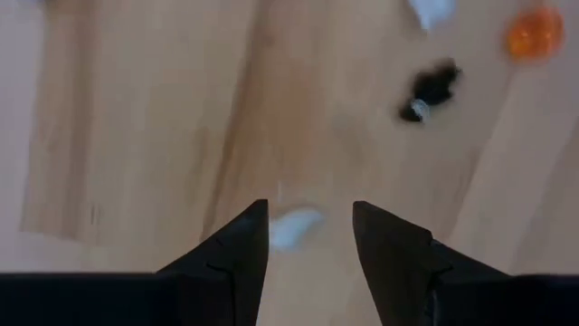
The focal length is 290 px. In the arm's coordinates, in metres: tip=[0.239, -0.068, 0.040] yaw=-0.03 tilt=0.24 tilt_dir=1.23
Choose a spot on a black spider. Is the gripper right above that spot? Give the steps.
Black spider: pixel (432, 82)
Going straight down, the gripper lands at: (303, 189)
Error right in the picture ≈ 0.066 m
Error up in the picture ≈ 0.056 m
Picture right, in the arm's axes = (cos(yaw), sin(yaw)) = (cos(-0.03), sin(-0.03)) = (1.000, -0.030)
Picture up, in the arm's axes = (-sin(yaw), cos(yaw)) = (0.030, 1.000)
Move = error right × picture right + error up × picture up = 0.066 × (1.000, -0.030) + 0.056 × (0.030, 1.000) = (0.068, 0.054) m
New position = tip + move = (0.239, -0.068) + (0.068, 0.054) = (0.307, -0.014) m
Distance to move = √(0.068² + 0.054²) = 0.087 m
Lined up (within 0.02 m)? 0.087 ≥ 0.02, so no
